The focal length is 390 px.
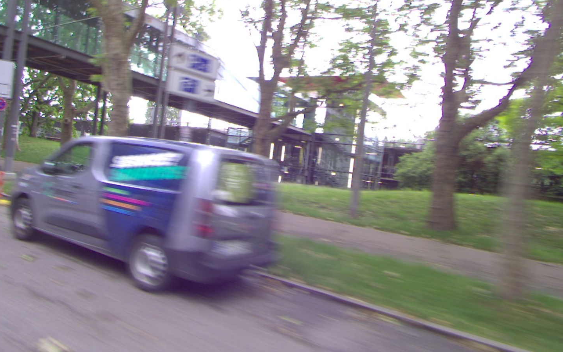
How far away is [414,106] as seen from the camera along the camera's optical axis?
63.5ft

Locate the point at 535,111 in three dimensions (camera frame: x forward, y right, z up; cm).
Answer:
(517, 334, 82)

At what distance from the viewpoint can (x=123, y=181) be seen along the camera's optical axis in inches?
194

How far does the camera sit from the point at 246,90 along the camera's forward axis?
25.3 m

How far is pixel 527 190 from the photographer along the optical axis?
213 inches

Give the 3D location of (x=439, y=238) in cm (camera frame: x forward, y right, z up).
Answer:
(1142, 462, -176)

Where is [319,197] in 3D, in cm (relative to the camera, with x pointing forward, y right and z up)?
(1798, 175, -98)

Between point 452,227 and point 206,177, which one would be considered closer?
point 206,177

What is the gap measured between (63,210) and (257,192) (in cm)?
284

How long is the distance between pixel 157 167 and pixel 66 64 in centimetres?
1604

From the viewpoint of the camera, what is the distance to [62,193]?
545 centimetres

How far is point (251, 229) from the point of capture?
4.80 metres

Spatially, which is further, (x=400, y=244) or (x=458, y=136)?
(x=458, y=136)

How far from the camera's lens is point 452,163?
12249 millimetres

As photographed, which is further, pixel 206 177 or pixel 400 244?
pixel 400 244

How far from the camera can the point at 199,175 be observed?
437 centimetres

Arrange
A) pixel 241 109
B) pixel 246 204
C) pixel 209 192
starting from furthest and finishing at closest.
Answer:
1. pixel 241 109
2. pixel 246 204
3. pixel 209 192

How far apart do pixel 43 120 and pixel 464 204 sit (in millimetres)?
47770

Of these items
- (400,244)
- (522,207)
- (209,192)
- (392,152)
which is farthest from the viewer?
(392,152)

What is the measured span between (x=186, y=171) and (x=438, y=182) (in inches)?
395

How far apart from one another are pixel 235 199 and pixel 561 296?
576 centimetres

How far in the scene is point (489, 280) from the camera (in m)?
7.52

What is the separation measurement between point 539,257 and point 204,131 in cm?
4082
